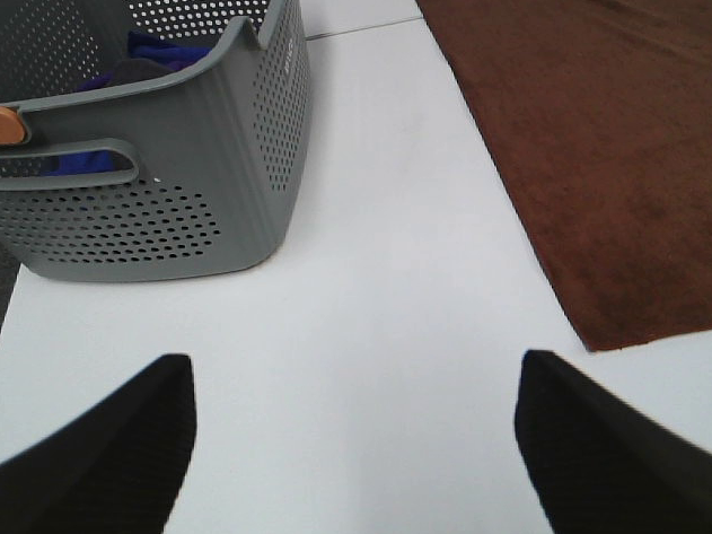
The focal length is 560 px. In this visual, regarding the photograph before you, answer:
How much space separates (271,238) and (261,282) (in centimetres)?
3.7

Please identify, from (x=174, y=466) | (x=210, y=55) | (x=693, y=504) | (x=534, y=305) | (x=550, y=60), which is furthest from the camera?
(x=550, y=60)

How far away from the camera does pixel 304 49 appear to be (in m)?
0.566

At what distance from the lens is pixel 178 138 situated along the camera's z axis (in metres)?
0.345

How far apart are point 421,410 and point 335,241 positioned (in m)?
0.167

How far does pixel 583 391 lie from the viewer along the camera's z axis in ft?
0.326

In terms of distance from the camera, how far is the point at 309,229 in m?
0.491

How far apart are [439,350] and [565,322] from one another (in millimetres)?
94

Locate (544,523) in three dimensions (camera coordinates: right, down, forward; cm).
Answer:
(10.8, 14.7, 32.9)

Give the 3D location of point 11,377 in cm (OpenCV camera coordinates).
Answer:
(-26.2, 8.4, 43.2)

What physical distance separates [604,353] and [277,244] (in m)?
0.263

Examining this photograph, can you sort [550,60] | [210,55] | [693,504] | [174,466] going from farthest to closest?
1. [550,60]
2. [210,55]
3. [174,466]
4. [693,504]

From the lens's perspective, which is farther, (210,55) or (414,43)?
(414,43)

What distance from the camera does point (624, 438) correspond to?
0.084 meters

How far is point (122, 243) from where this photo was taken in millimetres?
424

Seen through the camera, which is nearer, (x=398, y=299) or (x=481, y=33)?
(x=398, y=299)

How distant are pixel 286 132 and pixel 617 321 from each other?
0.299 metres

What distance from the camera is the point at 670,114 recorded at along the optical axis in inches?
20.59

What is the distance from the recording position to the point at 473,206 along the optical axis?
1.593 ft

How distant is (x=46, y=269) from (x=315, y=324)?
231 millimetres

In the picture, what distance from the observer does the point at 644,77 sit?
0.562 metres

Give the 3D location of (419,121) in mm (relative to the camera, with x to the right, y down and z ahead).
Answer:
(65, -149, 565)
